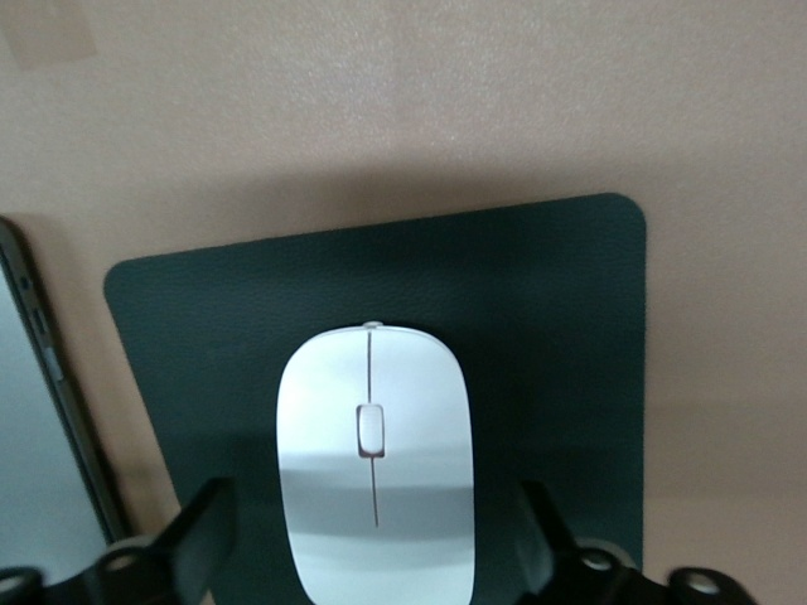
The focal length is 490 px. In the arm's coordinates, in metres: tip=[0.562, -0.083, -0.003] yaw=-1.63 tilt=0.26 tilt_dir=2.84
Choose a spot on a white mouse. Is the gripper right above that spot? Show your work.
White mouse: pixel (375, 460)
Where the gripper would land: (376, 492)
Gap right in the picture: about 0.001 m
Gap up in the picture: about 0.020 m
Picture right, in the arm's axes = (cos(yaw), sin(yaw)) = (cos(-1.63), sin(-1.63)) = (-0.059, -0.998)
Picture up, in the arm's axes = (-sin(yaw), cos(yaw)) = (0.998, -0.059)
Move = gap right * picture right + gap up * picture up = 0.001 * (-0.059, -0.998) + 0.020 * (0.998, -0.059) = (0.020, -0.002) m
New position = tip + move = (0.562, -0.083) + (0.020, -0.002) = (0.582, -0.085) m
Distance to move = sqrt(0.020^2 + (-0.002)^2) = 0.02010 m
Lined up (within 0.02 m)? 0.02010 >= 0.02, so no
